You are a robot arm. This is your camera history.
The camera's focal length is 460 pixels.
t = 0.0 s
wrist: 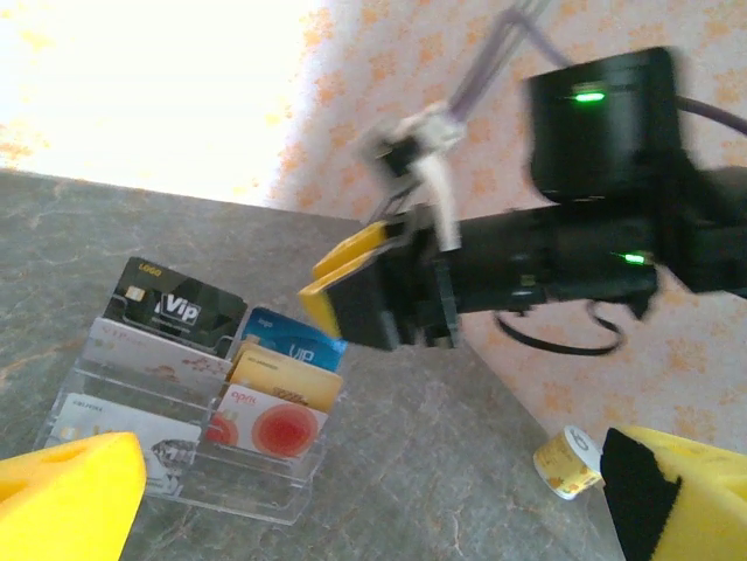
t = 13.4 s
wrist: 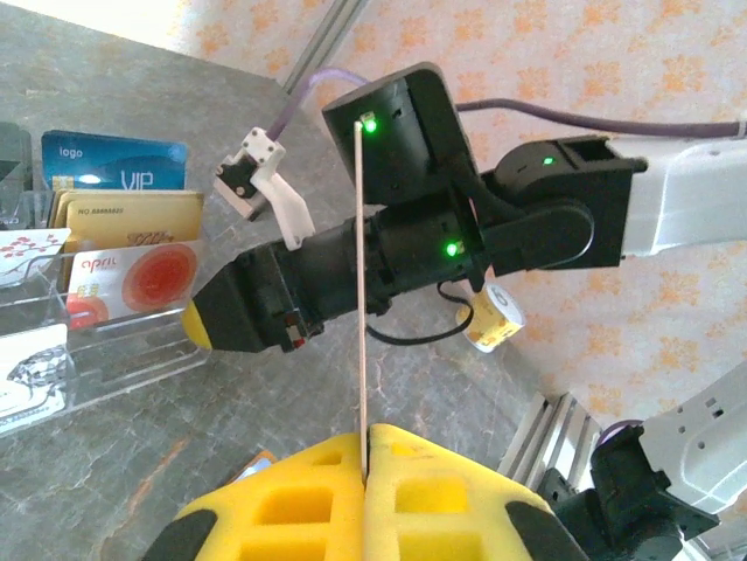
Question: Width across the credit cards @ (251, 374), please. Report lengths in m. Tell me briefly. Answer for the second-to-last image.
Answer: A gripper closing on the credit cards @ (251, 374) needs an opening of about 0.033 m.

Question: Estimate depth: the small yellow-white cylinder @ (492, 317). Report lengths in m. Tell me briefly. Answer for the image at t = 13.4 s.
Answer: The distance between the lens and the small yellow-white cylinder @ (492, 317) is 0.613 m.

